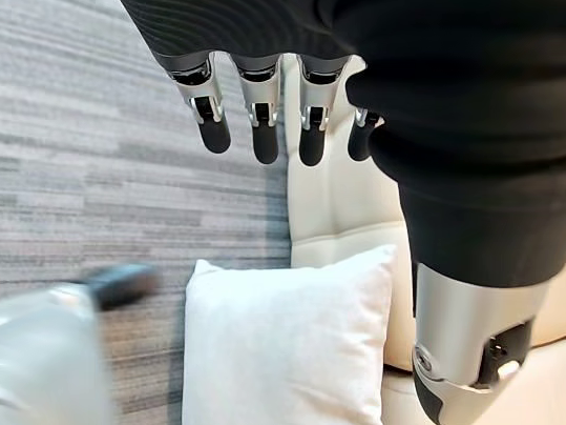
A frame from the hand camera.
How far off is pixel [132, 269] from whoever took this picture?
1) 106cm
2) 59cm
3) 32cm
2
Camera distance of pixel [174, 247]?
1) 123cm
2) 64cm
2
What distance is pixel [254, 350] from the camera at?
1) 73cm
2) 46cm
2
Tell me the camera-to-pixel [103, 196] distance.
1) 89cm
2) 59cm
2
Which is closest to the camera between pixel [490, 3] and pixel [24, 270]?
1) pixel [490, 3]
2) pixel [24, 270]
1
